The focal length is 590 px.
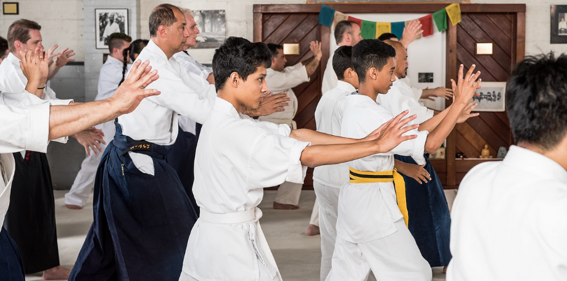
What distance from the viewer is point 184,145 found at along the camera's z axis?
4.34 metres

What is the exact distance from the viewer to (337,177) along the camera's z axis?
3282mm

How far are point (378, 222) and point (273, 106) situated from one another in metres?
0.70

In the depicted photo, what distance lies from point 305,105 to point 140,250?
4.62 m

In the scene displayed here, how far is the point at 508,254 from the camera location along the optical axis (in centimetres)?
124

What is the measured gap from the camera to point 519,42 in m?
6.99

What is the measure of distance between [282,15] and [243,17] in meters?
0.48

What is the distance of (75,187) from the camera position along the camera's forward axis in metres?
6.15

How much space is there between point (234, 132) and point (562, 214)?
3.56 ft

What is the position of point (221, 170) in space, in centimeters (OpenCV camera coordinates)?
(-21, 10, 196)

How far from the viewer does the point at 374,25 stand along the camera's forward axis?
7.05 metres

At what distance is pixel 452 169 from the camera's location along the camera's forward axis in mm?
7043

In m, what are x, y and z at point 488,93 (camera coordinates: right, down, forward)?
(2.54, -0.58, 7.24)

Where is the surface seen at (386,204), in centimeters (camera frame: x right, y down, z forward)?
(45, 28, 258)

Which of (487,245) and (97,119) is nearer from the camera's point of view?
(487,245)

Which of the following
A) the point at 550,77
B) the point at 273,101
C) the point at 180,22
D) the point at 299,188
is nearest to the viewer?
the point at 550,77

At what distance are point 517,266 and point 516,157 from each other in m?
0.24

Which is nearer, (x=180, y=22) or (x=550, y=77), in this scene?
(x=550, y=77)

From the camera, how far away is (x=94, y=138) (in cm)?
301

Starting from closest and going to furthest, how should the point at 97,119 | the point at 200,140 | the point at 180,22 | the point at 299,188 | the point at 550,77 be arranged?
the point at 550,77
the point at 97,119
the point at 200,140
the point at 180,22
the point at 299,188

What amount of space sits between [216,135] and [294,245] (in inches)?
110

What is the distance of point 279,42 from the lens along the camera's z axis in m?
7.25
